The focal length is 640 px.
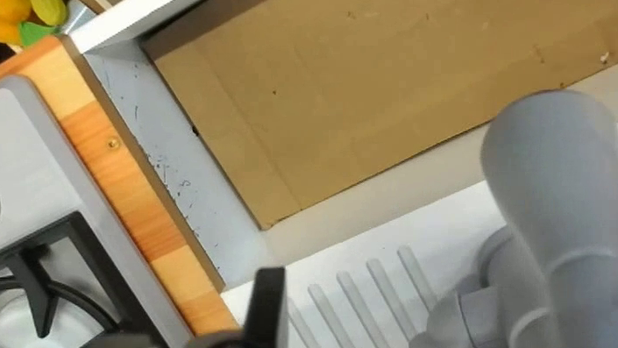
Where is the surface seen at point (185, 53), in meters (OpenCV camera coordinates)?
(-0.077, -0.074, 0.413)

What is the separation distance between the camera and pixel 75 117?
346 mm

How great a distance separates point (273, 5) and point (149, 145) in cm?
11.3

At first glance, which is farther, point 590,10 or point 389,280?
point 590,10

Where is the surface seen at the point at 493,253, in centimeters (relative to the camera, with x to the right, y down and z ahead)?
(9.3, 4.0, 31.9)

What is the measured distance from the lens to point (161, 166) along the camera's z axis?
0.370m

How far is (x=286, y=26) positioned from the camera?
40.1cm

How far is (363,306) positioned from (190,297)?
0.324 feet

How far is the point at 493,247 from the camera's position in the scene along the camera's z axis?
319 mm

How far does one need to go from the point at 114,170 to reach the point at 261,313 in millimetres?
242

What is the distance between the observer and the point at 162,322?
0.360 metres

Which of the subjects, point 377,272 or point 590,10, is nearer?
point 377,272

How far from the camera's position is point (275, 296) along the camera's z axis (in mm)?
139

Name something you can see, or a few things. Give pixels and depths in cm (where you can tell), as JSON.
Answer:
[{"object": "short handle", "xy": [458, 336], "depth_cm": 28.1}, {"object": "nozzle", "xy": [562, 178]}]

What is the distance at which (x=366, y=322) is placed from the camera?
0.352 m

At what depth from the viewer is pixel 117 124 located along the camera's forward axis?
34.8 centimetres

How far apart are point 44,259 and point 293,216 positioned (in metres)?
0.163

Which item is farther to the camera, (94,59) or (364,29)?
(364,29)
